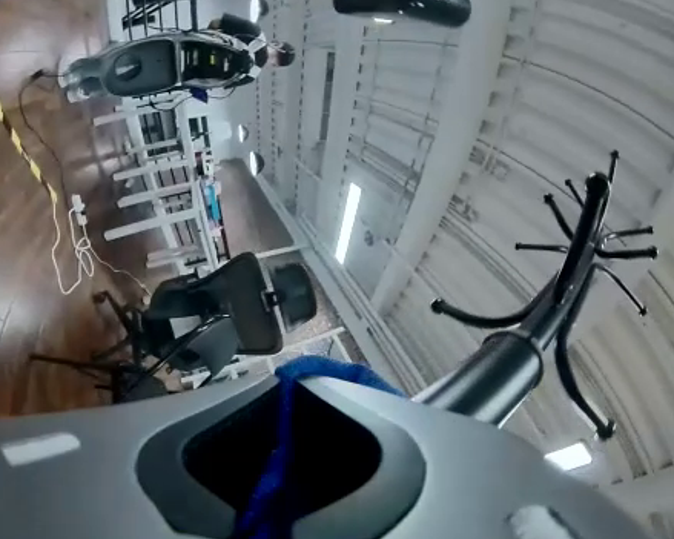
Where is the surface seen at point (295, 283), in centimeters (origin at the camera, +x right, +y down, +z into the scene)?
(-18.9, 6.5, 106.5)

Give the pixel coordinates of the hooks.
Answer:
[591,234]

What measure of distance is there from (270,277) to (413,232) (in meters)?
1.883

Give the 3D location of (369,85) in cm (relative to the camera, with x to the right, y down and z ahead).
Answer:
(52.6, -243.7, 266.8)

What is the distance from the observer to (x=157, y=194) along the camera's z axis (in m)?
1.273

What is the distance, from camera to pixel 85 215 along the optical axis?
77.3cm

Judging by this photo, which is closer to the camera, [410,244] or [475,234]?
[475,234]

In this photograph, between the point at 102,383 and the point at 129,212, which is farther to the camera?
the point at 129,212

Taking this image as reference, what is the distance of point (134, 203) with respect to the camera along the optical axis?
1.218 m

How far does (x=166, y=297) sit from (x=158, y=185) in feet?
6.832

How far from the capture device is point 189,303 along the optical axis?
1.007m

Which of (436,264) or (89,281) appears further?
(436,264)

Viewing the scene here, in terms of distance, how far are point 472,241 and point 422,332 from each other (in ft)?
4.937

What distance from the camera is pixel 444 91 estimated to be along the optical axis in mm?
1928

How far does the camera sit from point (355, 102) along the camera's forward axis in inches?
111.38

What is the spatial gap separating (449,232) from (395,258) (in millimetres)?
695

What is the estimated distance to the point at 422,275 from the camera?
9.884ft

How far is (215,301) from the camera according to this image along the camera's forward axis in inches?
41.21
